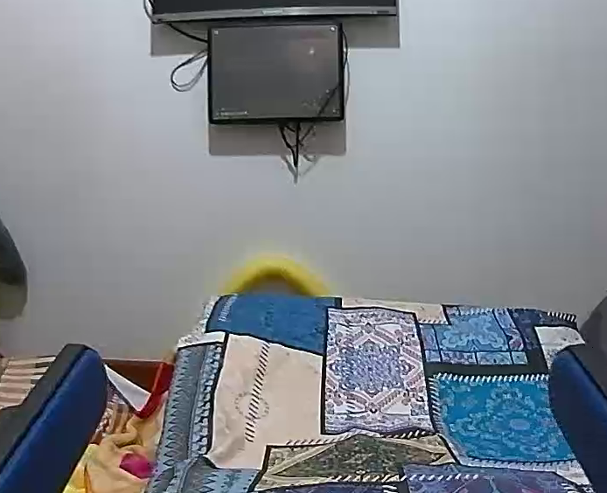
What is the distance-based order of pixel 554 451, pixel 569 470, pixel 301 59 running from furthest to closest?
pixel 301 59
pixel 554 451
pixel 569 470

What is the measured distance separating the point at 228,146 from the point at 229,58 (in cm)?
27.2

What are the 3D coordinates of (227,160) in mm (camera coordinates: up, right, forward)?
(261, -232, 1620)

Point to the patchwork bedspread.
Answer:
[397, 421]

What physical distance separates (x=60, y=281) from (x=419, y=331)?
4.178ft

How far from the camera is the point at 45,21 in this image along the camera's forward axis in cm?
151.3

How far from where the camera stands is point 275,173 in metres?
1.629

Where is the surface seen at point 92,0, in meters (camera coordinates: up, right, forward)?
(0.772, -0.689, 1.501)

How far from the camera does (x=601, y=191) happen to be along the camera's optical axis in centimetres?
163.7

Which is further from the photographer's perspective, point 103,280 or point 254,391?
point 103,280

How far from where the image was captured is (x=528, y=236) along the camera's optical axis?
1673mm

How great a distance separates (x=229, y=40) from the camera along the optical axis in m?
1.465

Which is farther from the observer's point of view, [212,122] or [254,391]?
[212,122]

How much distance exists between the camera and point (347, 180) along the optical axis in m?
1.633

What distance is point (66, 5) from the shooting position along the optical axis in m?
1.503

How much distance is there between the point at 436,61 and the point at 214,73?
675mm

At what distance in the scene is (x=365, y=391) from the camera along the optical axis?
2.759 ft

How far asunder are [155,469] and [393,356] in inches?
17.49
